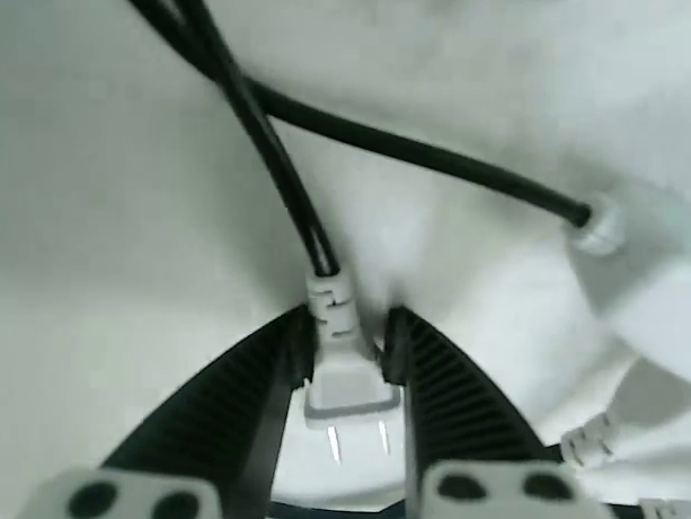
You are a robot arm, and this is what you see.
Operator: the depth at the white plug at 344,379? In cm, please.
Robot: 12.5cm
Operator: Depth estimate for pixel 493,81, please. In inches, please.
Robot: 3.8in
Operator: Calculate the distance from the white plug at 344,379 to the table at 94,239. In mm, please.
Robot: 67mm
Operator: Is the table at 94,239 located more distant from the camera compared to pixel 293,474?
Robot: No
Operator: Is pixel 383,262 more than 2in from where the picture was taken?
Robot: Yes
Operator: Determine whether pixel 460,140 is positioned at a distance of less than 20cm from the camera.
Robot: Yes
